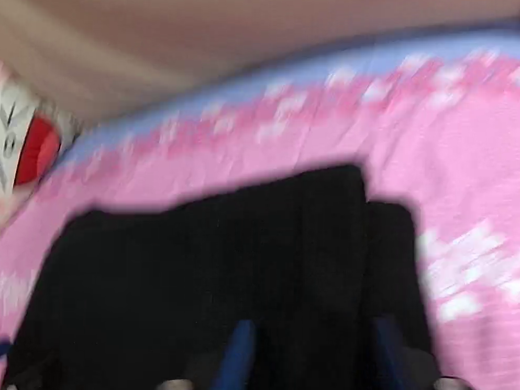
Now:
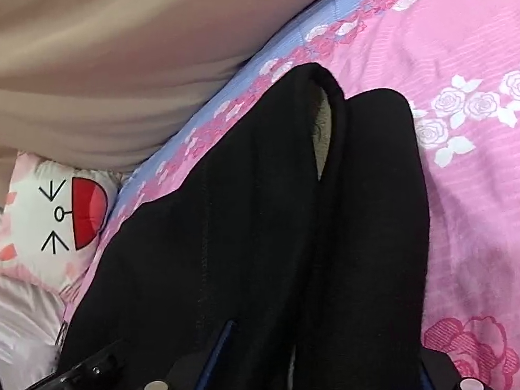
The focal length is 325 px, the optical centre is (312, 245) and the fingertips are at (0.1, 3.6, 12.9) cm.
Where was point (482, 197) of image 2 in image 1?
[472, 365]
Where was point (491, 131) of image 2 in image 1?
[499, 303]
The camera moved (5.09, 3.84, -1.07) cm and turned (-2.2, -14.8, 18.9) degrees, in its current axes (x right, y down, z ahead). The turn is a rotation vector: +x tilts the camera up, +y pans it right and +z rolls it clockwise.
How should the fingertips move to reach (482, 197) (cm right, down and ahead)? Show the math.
Match in image 1: (472, 365)
Lens distortion: too large to triangulate
Depth ~ 11.8 cm
Right of the camera ~ 6.9 cm
Down from the camera ~ -1.9 cm
From the fingertips = (right, down, depth) - fingertips = (6.9, -1.9, 11.8) - (0.1, 3.6, 12.9) = (6.8, -5.5, -1.1) cm
Between the fingers? no
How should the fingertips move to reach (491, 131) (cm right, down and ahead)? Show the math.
Match in image 1: (499, 303)
Lens distortion: significant, but it mostly cancels in the depth
Corrected for the turn = (499, 303) rotated by (2.2, 14.8, -18.9) degrees = (641, 208)
Parallax in x = 641 - 491 = 150 px
Pixels from centre = 641 - 312 = 329 px
Depth = (focal length * move right - pixels from centre * move ahead) / parallax = (325 * 5.09 - 329 * (-1.07)) / 150 = (1654.25 - (-352.03)) / 150 = 2006.28 / 150 = 13.4 cm
Right of the camera ~ 8.8 cm
Down from the camera ~ -5.5 cm
From the fingertips = (right, down, depth) - fingertips = (8.8, -5.5, 13.4) - (0.1, 3.6, 12.9) = (8.7, -9.1, 0.5) cm
Between the fingers? no
